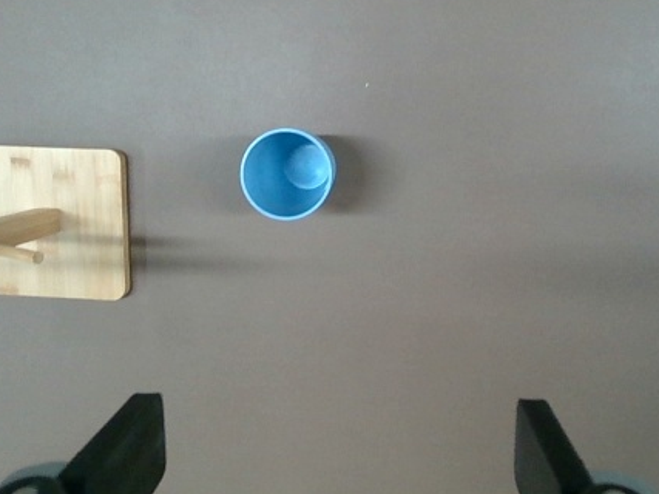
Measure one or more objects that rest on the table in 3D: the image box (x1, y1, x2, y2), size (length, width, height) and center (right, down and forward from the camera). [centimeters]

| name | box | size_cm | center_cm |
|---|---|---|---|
| blue plastic cup | [241, 128, 336, 221] | [7.9, 7.2, 7.7] | [-3.7, -7.1, 57.6] |

